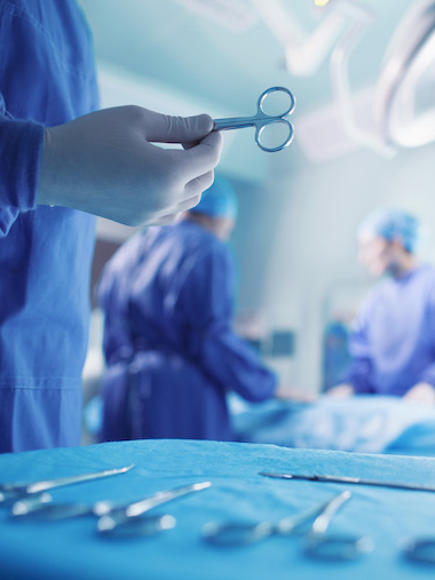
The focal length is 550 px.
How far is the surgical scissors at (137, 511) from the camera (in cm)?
34.4
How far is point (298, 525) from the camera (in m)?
0.330
